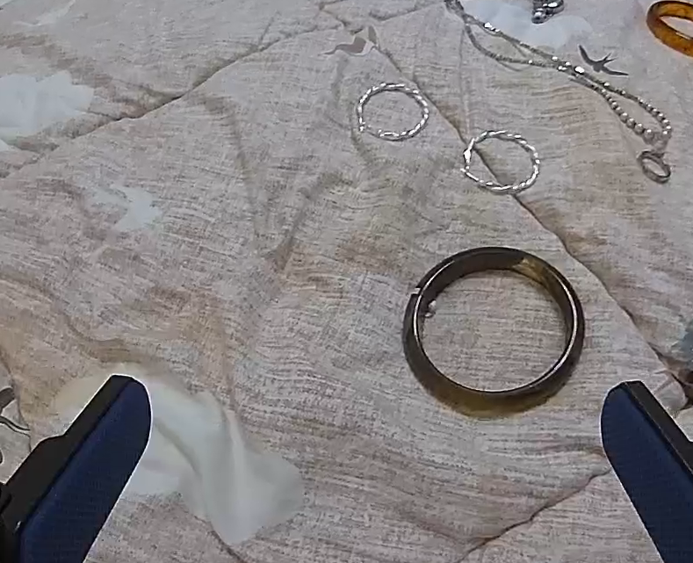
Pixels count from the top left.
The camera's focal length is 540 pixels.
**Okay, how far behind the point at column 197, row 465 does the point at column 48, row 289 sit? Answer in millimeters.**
48mm

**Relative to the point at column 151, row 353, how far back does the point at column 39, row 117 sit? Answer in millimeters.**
84mm

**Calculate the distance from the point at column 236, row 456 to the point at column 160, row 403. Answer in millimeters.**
40mm

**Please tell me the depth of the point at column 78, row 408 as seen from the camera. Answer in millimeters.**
214mm

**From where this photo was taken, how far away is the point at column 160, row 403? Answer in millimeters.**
210mm

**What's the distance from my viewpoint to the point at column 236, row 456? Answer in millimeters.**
197mm

